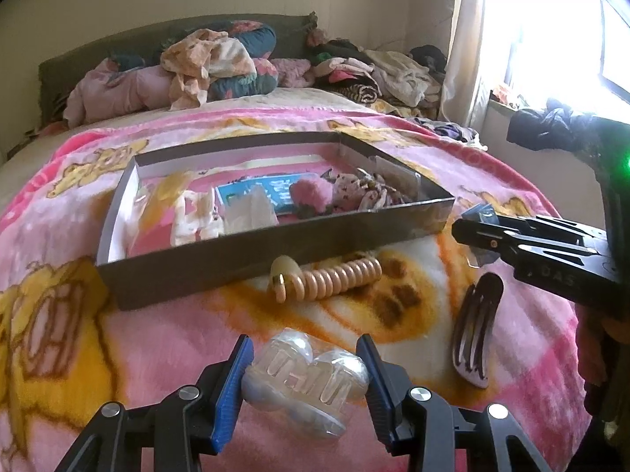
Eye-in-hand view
Let me know the length of the pink pom-pom located at <314, 191>. Use m.

0.038

For the log: distance between the shallow grey-rimmed box located at <140, 281> and the pink pom-pom located at <314, 191>, in m?

0.153

